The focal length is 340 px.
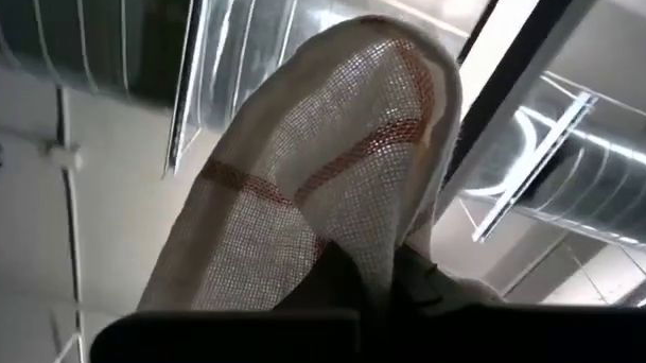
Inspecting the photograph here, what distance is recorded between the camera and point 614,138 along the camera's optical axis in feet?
4.53

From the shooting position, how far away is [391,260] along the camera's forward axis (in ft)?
0.26

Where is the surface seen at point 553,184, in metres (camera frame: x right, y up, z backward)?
(1.002, -0.012, -1.466)

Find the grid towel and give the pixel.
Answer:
[327, 200]

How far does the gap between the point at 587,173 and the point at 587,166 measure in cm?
4.0

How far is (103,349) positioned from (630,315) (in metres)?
0.06

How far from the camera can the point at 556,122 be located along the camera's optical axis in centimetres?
127.7

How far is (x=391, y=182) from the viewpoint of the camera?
93 millimetres

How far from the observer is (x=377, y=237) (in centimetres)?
9.0

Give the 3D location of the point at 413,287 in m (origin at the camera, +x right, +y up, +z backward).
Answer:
(0.017, -0.020, -0.066)

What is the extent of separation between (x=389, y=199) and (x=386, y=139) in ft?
0.05

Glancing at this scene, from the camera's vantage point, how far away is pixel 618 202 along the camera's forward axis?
151.7 centimetres

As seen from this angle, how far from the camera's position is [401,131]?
0.309ft

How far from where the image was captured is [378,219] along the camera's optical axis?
0.09 metres

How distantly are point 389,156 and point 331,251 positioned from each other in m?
0.03
